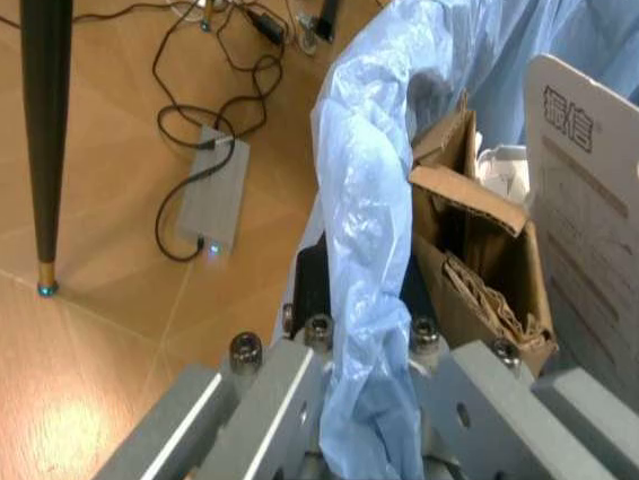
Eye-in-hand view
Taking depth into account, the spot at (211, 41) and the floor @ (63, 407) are 87.2 cm apart.
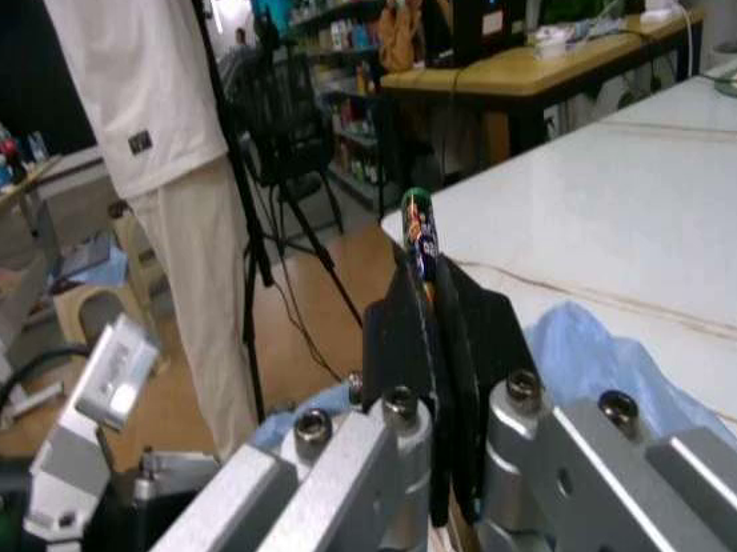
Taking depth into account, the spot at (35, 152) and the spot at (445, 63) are 247.6 cm apart.
